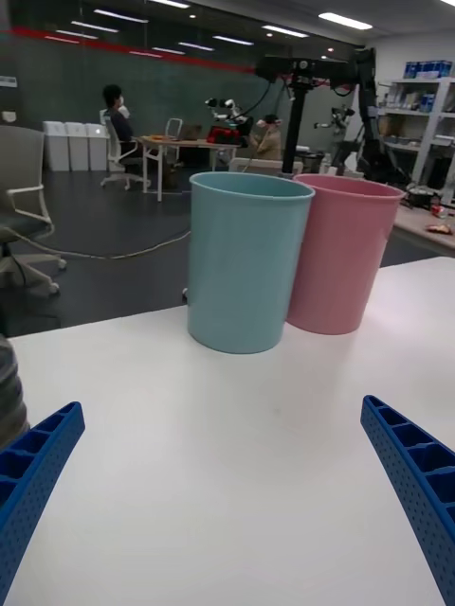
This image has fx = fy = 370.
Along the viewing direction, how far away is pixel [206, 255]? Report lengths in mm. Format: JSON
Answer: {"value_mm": 474}
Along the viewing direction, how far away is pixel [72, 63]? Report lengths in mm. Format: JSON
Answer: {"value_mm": 5780}
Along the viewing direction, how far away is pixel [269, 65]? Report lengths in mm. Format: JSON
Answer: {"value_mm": 920}
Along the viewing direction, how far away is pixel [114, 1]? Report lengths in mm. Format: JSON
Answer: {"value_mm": 5747}
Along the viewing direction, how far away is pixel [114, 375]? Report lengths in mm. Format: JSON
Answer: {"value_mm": 462}
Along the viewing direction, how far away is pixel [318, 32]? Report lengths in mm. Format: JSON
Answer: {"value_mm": 6737}
